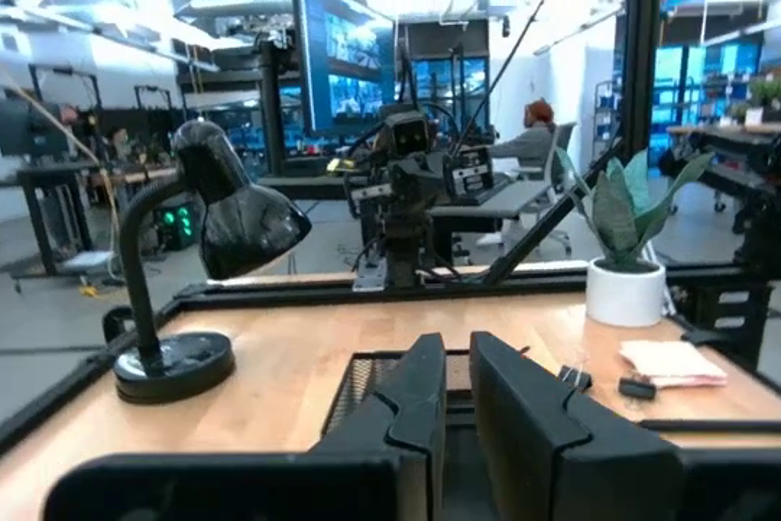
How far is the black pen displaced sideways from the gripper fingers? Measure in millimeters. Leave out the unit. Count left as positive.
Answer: -300
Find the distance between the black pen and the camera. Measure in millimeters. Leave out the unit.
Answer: 393
